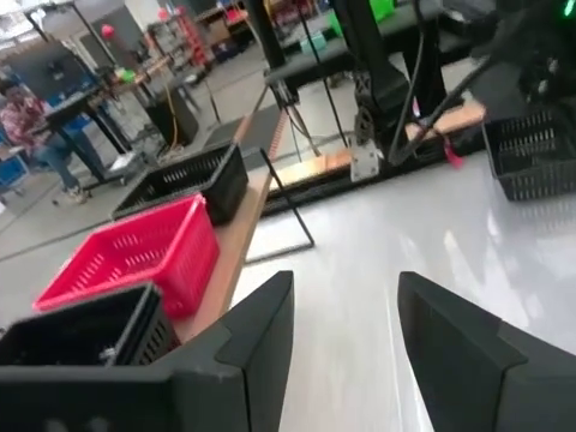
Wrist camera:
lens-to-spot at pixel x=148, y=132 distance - 393.9 cm
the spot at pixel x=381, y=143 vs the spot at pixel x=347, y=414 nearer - The spot at pixel x=347, y=414
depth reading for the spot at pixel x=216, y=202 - 43.2 cm
